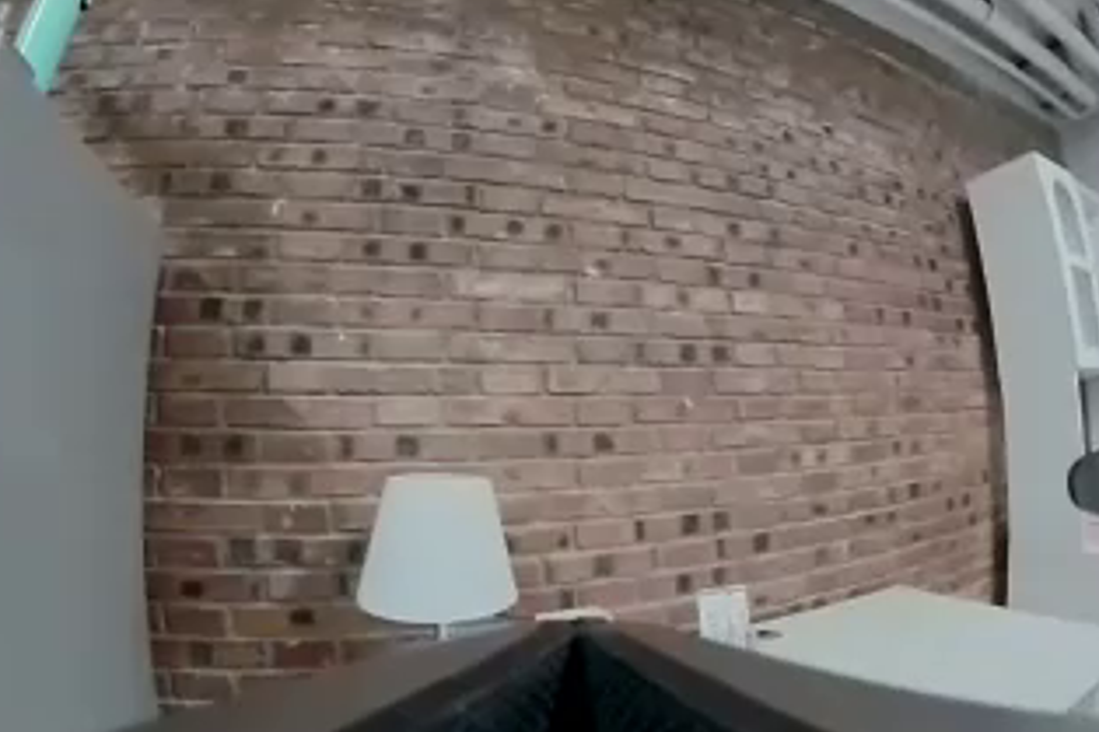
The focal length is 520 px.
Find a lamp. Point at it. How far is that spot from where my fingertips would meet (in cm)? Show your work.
Where the fingertips would meet: pixel (598, 610), depth ≈ 11.0 cm
Lamp: pixel (435, 569), depth ≈ 58.0 cm
Ahead = object depth - fingertip depth = 58.0 - 11.0 = 47.0 cm
Right of the fingertips ≈ -15.4 cm
Down from the fingertips ≈ 18.0 cm
Total distance = √(ahead² + right² + down²) = √(47.0² + (-15.4)² + 18.0²) = 52.6 cm
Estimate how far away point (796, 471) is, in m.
1.065
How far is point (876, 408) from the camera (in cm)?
116.3
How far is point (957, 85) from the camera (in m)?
1.532
